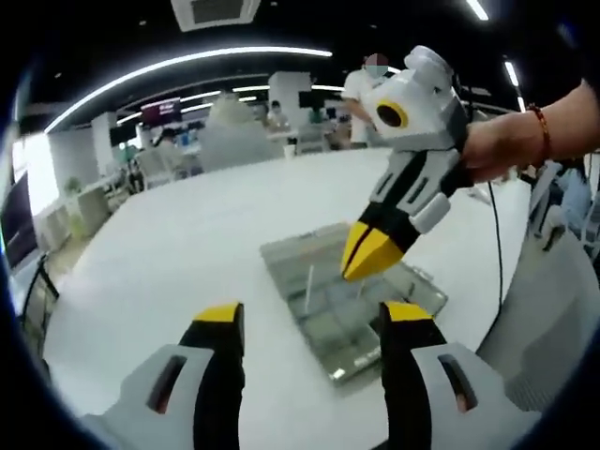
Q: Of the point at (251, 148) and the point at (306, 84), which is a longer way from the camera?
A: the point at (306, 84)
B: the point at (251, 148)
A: A
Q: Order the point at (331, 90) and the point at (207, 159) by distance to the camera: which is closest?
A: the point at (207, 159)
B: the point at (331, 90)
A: A
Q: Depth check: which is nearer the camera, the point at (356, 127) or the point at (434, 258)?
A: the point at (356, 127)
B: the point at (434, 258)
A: B
